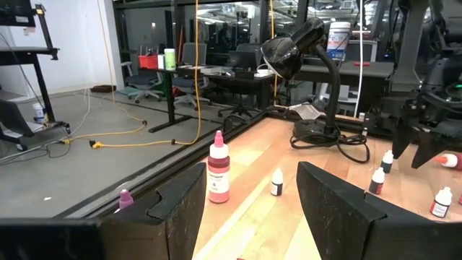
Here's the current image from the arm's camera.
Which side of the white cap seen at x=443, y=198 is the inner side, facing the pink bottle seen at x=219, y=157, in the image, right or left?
Left.
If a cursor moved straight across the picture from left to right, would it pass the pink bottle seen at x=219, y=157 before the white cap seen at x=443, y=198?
Yes.
